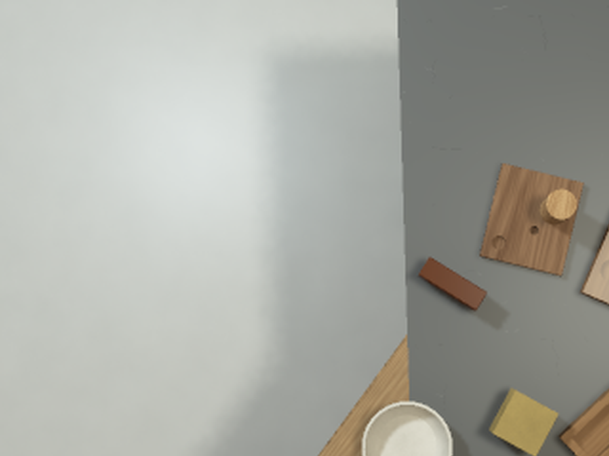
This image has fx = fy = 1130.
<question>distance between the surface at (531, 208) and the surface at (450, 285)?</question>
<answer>12.2 centimeters</answer>
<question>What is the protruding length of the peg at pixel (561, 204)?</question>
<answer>5.5 centimeters</answer>
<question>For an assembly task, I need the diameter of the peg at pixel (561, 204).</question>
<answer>3.0 centimeters</answer>
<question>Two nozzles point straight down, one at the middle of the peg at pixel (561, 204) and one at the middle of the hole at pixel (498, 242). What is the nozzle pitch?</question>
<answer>6.7 centimeters</answer>
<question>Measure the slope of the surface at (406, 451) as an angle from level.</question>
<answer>0 deg</answer>
